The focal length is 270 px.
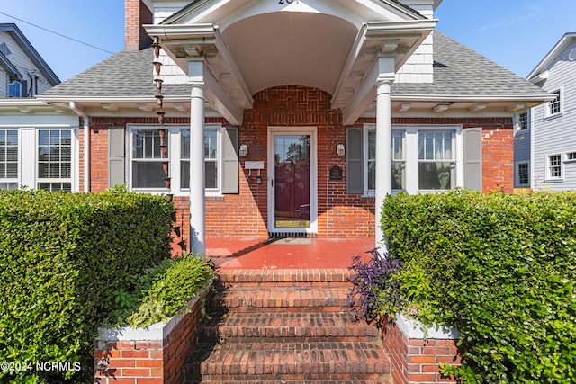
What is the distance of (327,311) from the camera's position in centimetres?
293

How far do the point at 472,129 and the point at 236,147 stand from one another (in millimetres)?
4769

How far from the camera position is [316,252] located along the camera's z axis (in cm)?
439

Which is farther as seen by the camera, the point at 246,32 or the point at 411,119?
the point at 411,119

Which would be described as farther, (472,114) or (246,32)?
(472,114)

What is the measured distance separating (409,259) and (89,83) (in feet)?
21.9

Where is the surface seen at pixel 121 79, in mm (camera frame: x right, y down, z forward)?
(-3495, -2368, 5770)

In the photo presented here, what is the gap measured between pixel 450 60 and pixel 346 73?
380cm

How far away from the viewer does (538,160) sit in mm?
12430

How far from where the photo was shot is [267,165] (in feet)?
18.4

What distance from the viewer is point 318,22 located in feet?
11.2

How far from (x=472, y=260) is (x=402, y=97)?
3.84 metres

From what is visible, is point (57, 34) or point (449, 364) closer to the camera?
point (449, 364)

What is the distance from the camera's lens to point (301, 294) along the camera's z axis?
3014 millimetres

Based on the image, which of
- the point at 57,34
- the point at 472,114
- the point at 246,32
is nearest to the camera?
the point at 246,32

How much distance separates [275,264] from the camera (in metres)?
3.65

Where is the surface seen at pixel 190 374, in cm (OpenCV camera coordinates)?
(-84, 158, 236)

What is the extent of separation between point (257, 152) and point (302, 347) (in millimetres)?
3870

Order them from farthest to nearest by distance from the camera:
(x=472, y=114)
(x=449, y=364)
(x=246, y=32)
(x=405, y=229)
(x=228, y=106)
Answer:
(x=472, y=114), (x=228, y=106), (x=246, y=32), (x=405, y=229), (x=449, y=364)

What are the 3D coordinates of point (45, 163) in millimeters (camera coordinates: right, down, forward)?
(-5208, -618, 5887)

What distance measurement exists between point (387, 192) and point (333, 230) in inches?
99.0

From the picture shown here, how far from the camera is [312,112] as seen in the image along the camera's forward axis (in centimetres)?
556

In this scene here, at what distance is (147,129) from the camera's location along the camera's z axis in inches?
224
